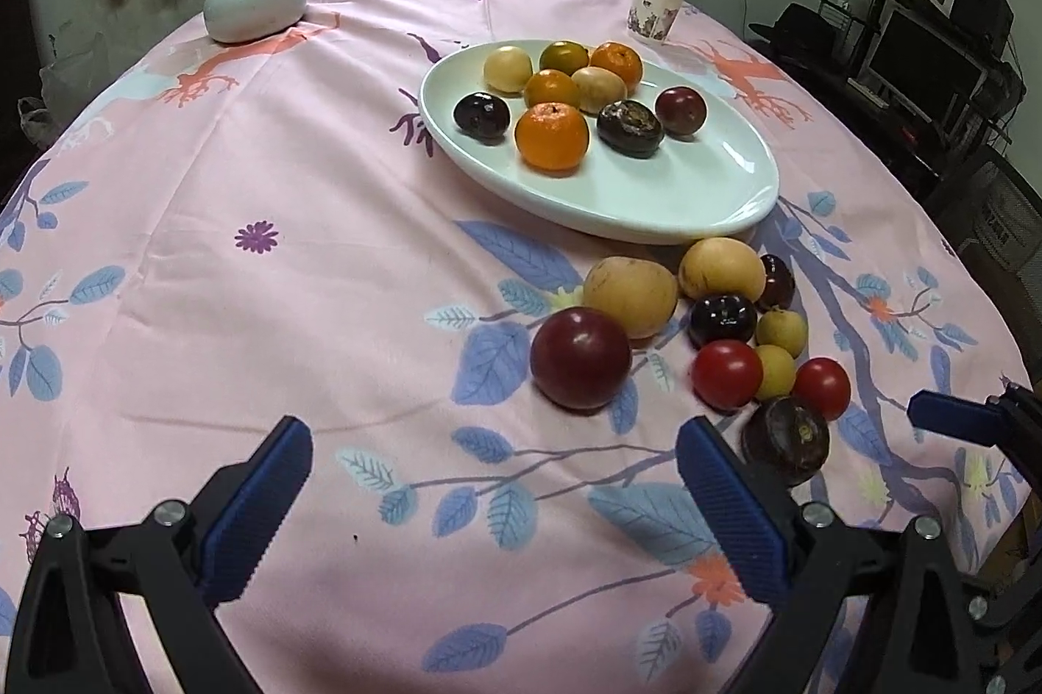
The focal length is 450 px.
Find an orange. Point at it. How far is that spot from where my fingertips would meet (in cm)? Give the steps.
Where the fingertips would meet: at (490, 408), depth ≈ 13.1 cm
Orange: at (551, 134), depth ≈ 25.1 cm
Forward = object depth - fingertip depth = 25.1 - 13.1 = 12.0 cm
Right of the fingertips ≈ 3.5 cm
Down from the fingertips ≈ -12.6 cm
Distance = √(forward² + right² + down²) = √(12.0² + 3.5² + (-12.6)²) = 17.7 cm
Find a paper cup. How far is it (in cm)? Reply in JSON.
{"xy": [658, 1], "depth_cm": 44.5}
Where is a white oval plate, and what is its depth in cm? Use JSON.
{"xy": [714, 183], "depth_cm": 28.7}
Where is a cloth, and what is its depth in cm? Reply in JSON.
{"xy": [249, 236], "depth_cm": 22.2}
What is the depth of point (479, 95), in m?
0.271
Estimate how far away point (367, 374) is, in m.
0.179
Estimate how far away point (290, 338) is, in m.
0.185
